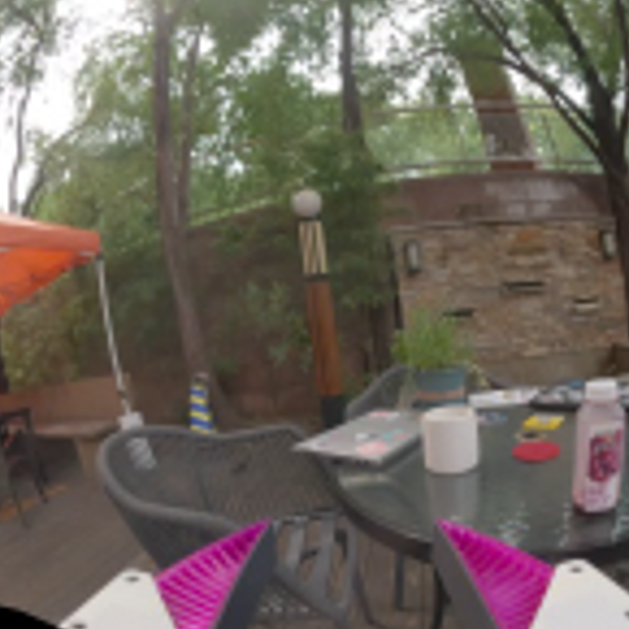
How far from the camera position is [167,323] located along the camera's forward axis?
3521mm

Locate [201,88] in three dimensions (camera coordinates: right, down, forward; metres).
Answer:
(-1.333, -2.604, 3.574)

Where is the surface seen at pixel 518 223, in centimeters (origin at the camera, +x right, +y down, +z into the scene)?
(199.1, -99.1, 334.3)

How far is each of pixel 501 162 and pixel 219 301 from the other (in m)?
3.179

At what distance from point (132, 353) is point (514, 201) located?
4.156 meters

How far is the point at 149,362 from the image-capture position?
3.562m

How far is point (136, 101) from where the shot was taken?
337.5 centimetres

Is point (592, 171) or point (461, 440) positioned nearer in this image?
point (461, 440)

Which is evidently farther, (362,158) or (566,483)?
(362,158)

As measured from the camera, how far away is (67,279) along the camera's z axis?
3544 millimetres

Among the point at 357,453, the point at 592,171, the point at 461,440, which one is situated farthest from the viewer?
the point at 592,171

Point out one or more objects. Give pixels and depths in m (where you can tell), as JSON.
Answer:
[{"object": "white cup", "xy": [453, 440], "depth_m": 0.538}, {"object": "round glass-topped table", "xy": [522, 488]}, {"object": "dark wire-mesh chair", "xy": [210, 483]}, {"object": "wooden post", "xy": [327, 310], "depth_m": 2.972}, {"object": "stone structure", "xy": [514, 275], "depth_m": 3.360}, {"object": "bottle", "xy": [600, 444], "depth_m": 0.336}]

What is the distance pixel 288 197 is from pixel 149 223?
1392mm

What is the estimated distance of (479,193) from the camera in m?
3.445

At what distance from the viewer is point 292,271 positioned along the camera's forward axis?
3471mm

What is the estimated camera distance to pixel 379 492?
0.542 m

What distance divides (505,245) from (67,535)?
14.641 ft

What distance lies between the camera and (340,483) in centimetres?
59.9
